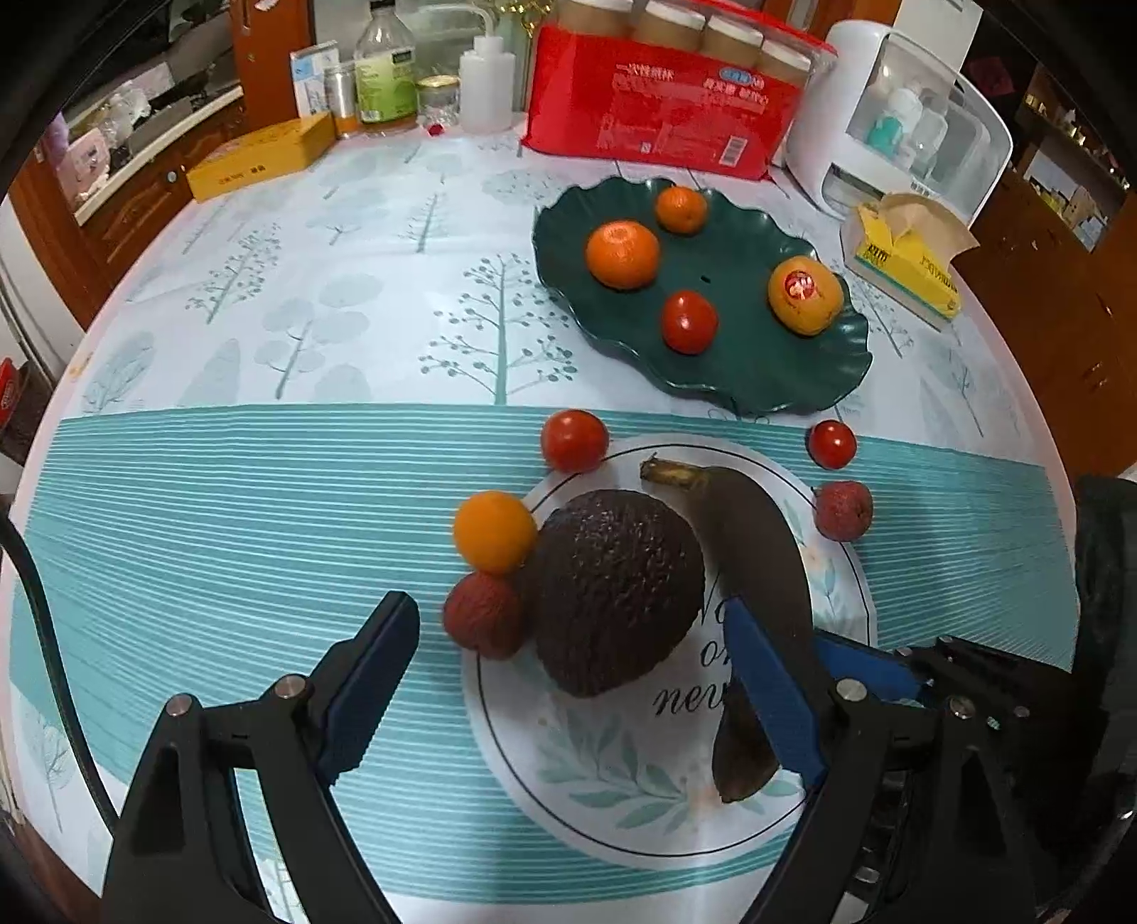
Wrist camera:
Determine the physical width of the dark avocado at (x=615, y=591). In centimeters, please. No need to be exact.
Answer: 6 centimeters or so.
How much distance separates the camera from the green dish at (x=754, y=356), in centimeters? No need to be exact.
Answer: The depth is 24 centimeters.
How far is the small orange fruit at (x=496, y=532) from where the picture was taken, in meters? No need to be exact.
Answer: It's 0.15 meters away.
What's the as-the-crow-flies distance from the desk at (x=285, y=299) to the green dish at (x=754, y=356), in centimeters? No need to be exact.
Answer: Looks like 31 centimeters.
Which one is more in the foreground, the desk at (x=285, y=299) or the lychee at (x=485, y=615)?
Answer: The lychee is in front.
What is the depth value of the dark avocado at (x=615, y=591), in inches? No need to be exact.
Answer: It's 5 inches away.
